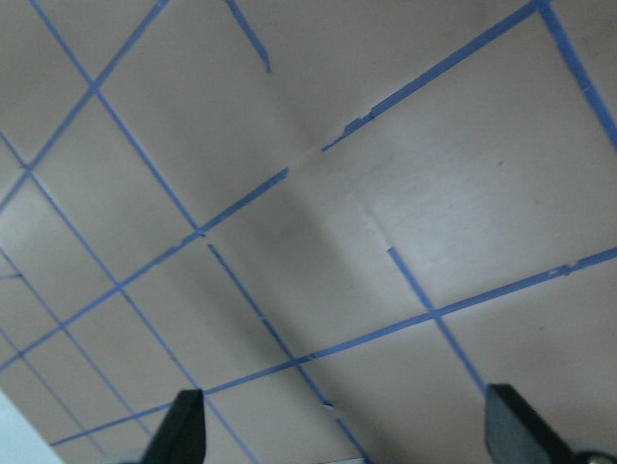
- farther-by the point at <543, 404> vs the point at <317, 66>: 75 millimeters.
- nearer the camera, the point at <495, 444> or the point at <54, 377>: The point at <495, 444>.
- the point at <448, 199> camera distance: 493 millimeters.
